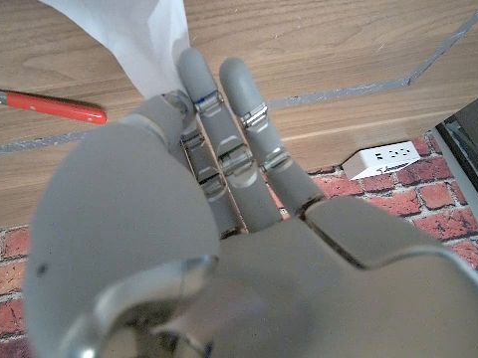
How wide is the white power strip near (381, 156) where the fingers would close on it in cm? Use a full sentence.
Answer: Side to side, the width of the white power strip near (381, 156) is about 6.6 cm.
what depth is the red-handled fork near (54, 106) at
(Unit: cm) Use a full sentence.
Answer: In this image, the depth of the red-handled fork near (54, 106) is roughly 22.7 cm.
